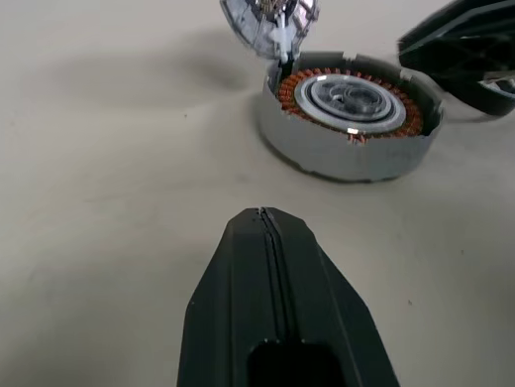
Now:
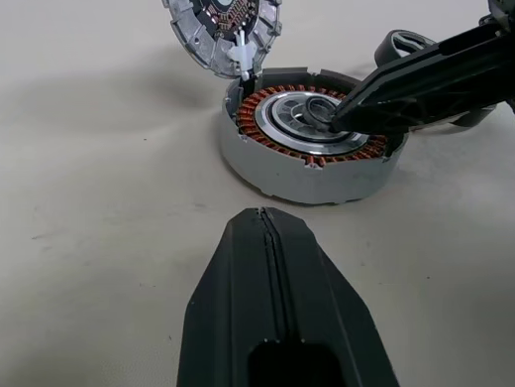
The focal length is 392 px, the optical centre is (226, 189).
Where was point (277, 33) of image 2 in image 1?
[315, 17]
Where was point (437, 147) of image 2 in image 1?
[470, 134]
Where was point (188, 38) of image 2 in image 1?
[235, 17]
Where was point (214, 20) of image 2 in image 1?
[258, 1]
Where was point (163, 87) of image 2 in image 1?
[201, 68]
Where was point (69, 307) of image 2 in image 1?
[123, 262]
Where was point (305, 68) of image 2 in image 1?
[341, 53]
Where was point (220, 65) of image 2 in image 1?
[262, 46]
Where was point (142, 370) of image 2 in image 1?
hidden
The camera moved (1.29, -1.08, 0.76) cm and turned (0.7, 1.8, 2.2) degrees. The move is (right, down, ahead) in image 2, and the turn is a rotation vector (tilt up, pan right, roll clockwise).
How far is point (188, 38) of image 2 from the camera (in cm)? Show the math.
In image 1: (235, 17)
Lens distortion: small
Corrected for the turn = (235, 17) rotated by (-0.7, -1.8, -2.2) degrees = (216, 23)
Parallax in x = 216 − 188 = 28 px
Pixels from centre = 216 − 226 = -10 px
Depth = (focal length × move right − pixels from centre × move ahead) / parallax = (392 × 1.29 − (-10) × 0.76) / 28 = (505.68 − (-7.6)) / 28 = 513.28 / 28 = 18.3 cm
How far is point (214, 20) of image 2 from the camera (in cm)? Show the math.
In image 1: (258, 1)
Lens distortion: small
Corrected for the turn = (258, 1) rotated by (-0.7, -1.8, -2.2) degrees = (238, 6)
Parallax in x = 238 − 214 = 24 px
Pixels from centre = 238 − 226 = 12 px
Depth = (focal length × move right − pixels from centre × move ahead) / parallax = (392 × 1.29 − 12 × 0.76) / 24 = (505.68 − 9.12) / 24 = 496.56 / 24 = 20.7 cm
